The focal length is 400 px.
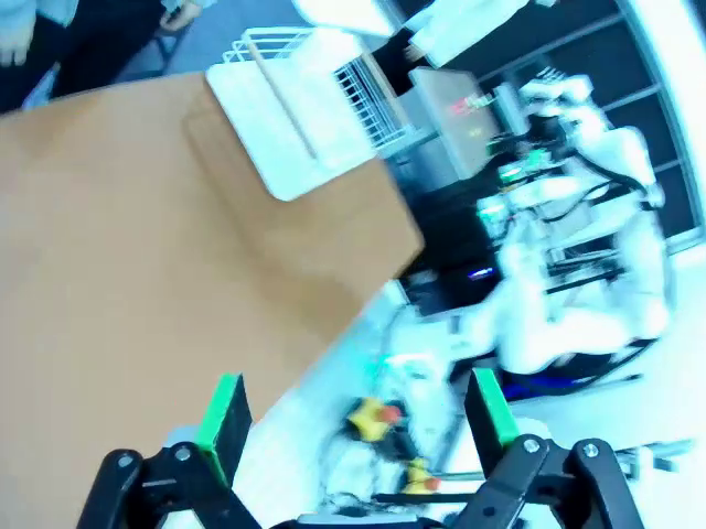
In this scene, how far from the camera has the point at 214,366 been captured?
1.772ft

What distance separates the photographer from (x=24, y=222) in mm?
372

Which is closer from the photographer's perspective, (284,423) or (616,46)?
(284,423)

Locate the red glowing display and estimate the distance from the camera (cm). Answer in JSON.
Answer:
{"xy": [469, 105], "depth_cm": 216.7}

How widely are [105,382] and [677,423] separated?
281.4cm

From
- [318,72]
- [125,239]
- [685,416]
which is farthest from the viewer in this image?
[685,416]

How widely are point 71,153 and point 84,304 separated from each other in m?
0.212

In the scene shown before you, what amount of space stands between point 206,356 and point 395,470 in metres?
0.623

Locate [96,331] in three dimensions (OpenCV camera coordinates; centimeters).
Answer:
(-31.5, 7.5, 42.0)

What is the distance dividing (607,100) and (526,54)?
103.8cm

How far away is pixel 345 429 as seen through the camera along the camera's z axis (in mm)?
839

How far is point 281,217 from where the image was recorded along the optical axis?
73.0cm

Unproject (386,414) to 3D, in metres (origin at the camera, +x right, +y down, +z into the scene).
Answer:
(0.074, 0.311, 0.823)

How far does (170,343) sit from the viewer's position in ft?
1.631

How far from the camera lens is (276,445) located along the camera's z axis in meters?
0.687

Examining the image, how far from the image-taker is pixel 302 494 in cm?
69.1

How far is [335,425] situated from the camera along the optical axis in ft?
2.689

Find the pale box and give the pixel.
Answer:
(434, 139)
